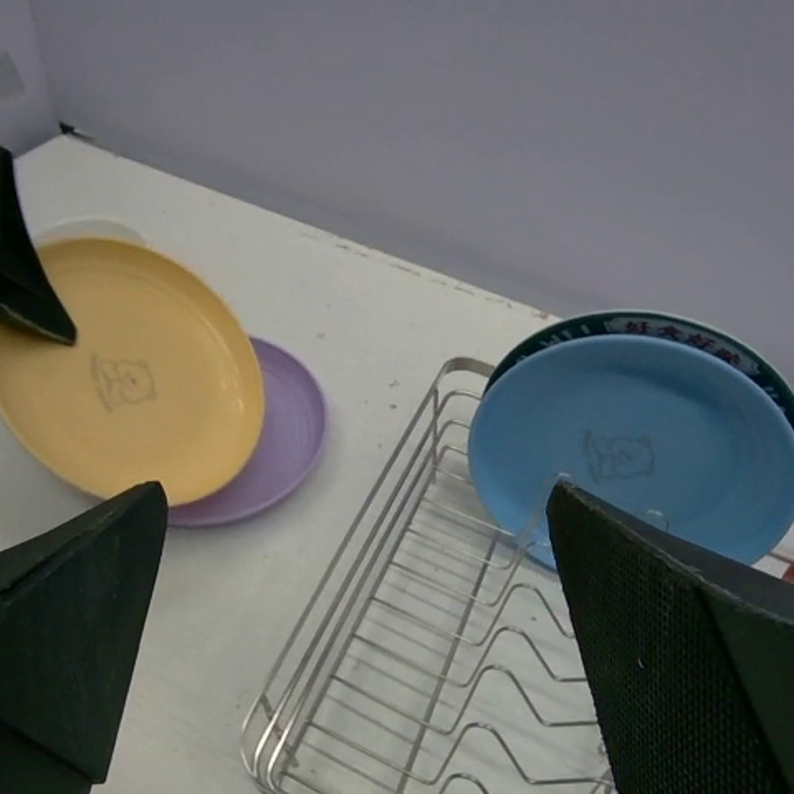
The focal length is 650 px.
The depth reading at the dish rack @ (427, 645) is 0.43 m.
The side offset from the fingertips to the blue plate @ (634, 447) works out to 0.18 m to the right.
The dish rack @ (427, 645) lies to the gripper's right.
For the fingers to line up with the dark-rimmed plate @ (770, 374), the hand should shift 0.23 m to the right.
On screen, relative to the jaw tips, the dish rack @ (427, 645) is lower.
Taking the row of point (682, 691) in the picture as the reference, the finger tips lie above it.
